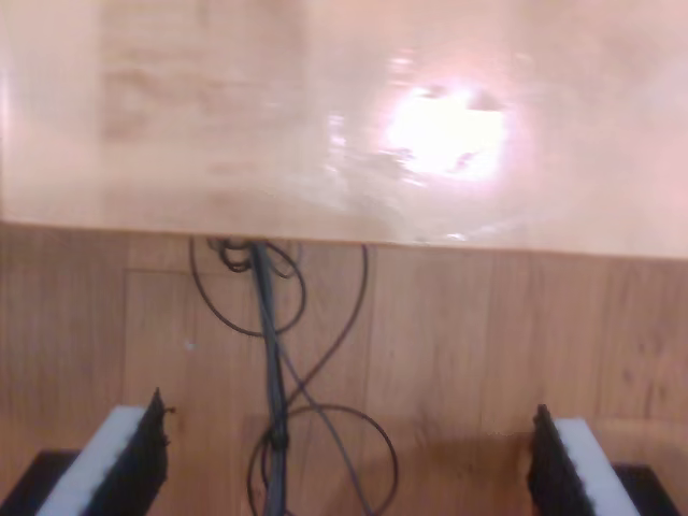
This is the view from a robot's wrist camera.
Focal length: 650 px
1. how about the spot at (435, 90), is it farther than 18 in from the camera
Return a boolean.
False
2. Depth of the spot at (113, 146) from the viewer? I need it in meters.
0.28 m.
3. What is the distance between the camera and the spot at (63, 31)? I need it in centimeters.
28 cm.
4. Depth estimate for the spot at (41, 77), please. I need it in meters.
0.28 m.
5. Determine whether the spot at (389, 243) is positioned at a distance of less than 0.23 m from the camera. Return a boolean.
False
